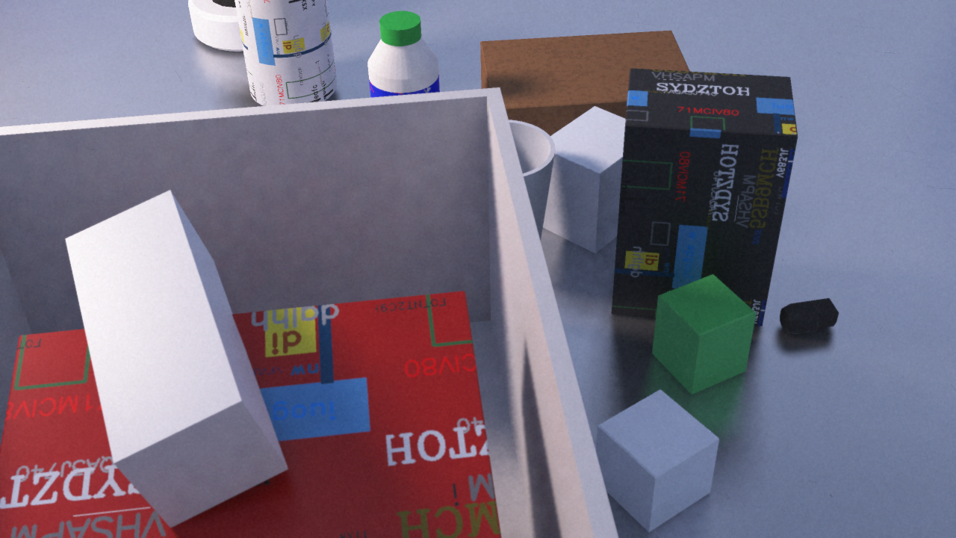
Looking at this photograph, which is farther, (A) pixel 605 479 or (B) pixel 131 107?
(B) pixel 131 107

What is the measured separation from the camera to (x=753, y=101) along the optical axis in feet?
2.178

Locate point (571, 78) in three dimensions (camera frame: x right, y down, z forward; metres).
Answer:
(0.072, -0.147, 0.877)

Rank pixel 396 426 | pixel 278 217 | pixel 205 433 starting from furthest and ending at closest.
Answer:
pixel 278 217 > pixel 396 426 > pixel 205 433

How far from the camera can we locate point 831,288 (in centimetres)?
75.5

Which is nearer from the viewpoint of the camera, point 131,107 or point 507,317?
point 507,317

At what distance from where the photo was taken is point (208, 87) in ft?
3.199

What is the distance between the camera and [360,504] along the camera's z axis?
477 millimetres

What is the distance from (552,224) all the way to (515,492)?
0.239 m

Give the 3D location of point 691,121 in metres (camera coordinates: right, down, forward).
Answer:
(0.122, -0.084, 0.648)

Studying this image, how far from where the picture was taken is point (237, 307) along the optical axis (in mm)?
701

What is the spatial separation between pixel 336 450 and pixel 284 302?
22.5cm

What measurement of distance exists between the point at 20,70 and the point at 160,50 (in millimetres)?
122

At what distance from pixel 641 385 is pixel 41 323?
36.7 cm

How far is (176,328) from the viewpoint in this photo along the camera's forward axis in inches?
18.71

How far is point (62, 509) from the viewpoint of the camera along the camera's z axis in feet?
1.563

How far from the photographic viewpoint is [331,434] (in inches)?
19.63
